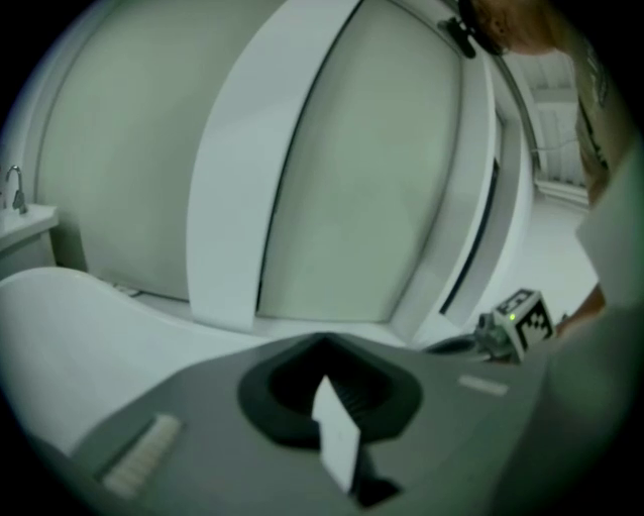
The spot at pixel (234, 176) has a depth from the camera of 291 mm.
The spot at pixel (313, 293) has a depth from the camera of 658 mm.
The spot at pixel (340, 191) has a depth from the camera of 524 mm.
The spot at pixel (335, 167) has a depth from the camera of 487 mm.
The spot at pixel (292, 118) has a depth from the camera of 274 mm.
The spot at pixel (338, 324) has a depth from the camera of 747 mm.
